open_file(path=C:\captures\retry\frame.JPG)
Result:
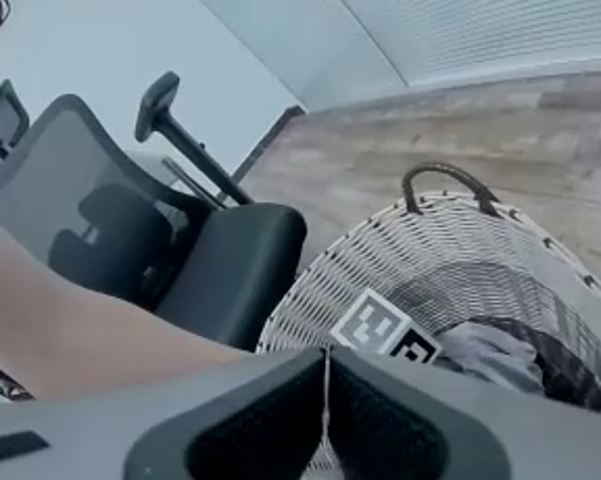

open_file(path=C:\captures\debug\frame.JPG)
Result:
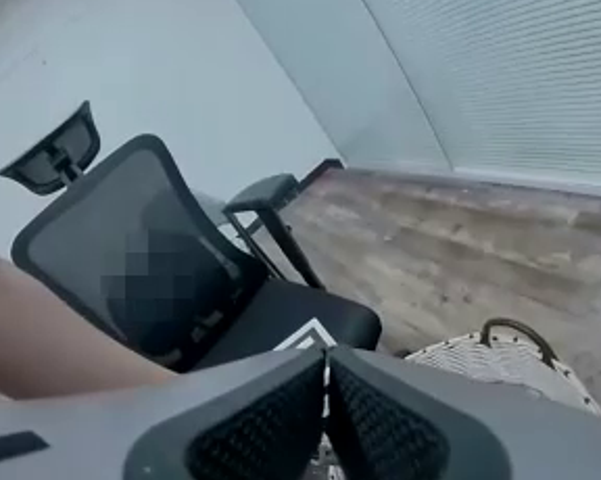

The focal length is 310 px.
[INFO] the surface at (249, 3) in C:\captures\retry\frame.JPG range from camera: 153.1 cm
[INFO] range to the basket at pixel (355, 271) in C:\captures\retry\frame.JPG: 47.6 cm
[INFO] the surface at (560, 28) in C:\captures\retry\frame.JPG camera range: 62.6 cm
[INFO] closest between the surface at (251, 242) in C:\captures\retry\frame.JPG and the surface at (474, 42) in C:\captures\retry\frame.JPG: the surface at (251, 242) in C:\captures\retry\frame.JPG
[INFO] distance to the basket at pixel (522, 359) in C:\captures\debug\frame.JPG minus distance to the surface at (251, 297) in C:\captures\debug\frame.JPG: -52.4 cm
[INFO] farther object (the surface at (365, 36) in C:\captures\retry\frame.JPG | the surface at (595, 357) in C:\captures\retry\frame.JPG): the surface at (365, 36) in C:\captures\retry\frame.JPG
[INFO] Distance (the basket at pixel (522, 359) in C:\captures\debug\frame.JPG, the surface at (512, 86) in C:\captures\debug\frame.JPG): 95.3 cm
